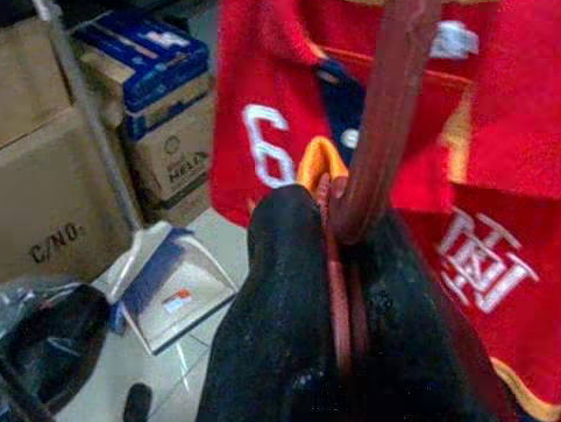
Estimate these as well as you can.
Query: If I'm looking through this camera, how far away is the spot at pixel 347,239?
[A] 4.7 cm
[B] 11.7 cm
[C] 7.4 cm
[D] 3.0 cm
Result: [C] 7.4 cm
Query: Which has the lower depth value, the spot at pixel 553,322 or the spot at pixel 61,86?
[A] the spot at pixel 553,322
[B] the spot at pixel 61,86
Result: [A] the spot at pixel 553,322
Query: How much farther than the spot at pixel 544,311 is the spot at pixel 127,61 from the camera?
[A] 153.3 cm
[B] 73.1 cm
[C] 34.9 cm
[D] 16.6 cm
Result: [B] 73.1 cm
